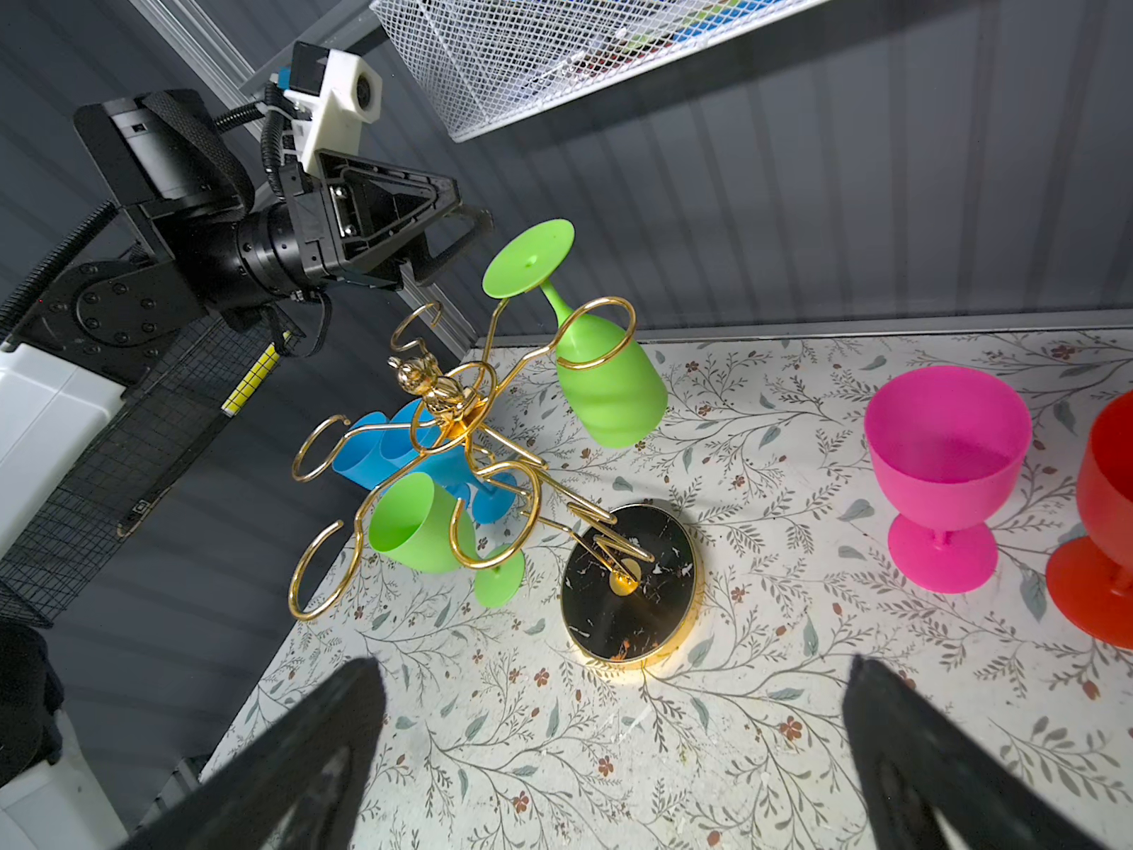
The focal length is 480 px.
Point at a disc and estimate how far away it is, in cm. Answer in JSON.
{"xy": [627, 630], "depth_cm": 45.6}
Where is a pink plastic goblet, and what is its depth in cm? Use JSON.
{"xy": [948, 420], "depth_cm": 32.8}
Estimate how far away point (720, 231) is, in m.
0.566
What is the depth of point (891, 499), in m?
0.317
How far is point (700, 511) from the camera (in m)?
0.516
